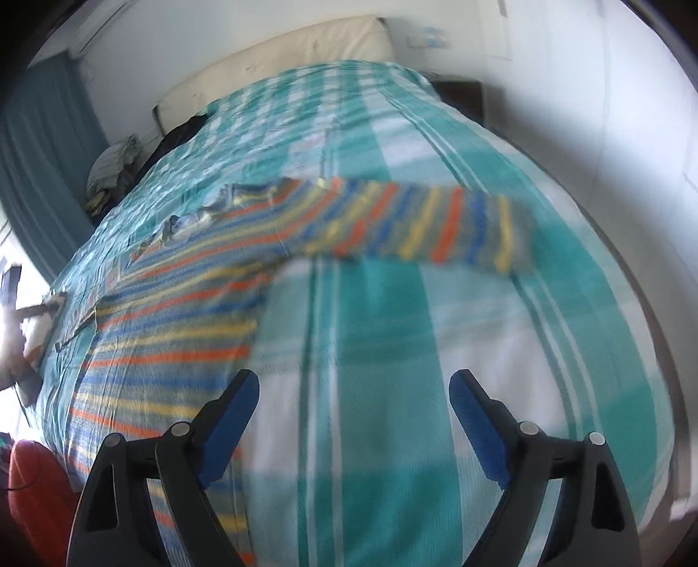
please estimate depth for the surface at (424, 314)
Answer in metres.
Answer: 0.191
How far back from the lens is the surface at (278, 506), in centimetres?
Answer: 13.1
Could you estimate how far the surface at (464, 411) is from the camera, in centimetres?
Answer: 9.1
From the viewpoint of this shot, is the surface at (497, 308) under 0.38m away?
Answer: yep
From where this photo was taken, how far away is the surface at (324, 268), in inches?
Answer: 9.7
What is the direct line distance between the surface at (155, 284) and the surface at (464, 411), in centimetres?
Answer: 40.3
